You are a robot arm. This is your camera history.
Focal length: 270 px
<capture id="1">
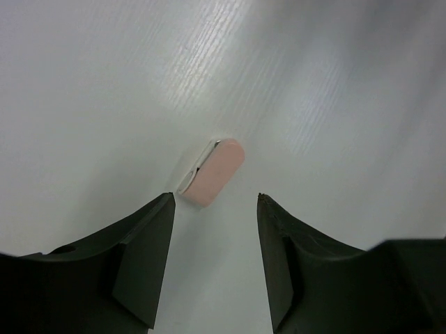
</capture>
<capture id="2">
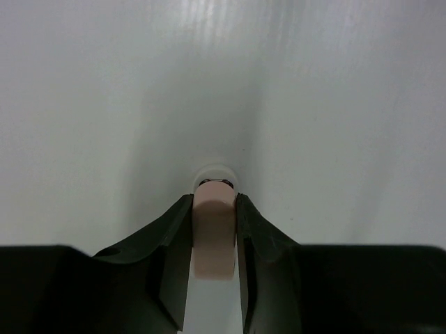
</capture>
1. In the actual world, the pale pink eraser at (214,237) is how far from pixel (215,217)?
Around 0.4 inches
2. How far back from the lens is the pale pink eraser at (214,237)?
Around 5.2 inches
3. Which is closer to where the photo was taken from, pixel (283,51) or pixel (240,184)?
Pixel (283,51)
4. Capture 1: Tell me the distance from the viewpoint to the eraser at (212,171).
Around 9.8 inches
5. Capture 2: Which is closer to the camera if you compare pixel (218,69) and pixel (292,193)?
Pixel (218,69)
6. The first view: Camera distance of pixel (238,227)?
Around 10.4 inches
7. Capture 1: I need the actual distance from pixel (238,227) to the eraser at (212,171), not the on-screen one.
Around 2.4 inches
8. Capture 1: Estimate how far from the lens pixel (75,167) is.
Around 8.9 inches
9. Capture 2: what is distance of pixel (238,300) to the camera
Around 7.8 inches
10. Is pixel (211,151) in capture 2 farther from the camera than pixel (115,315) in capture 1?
Yes
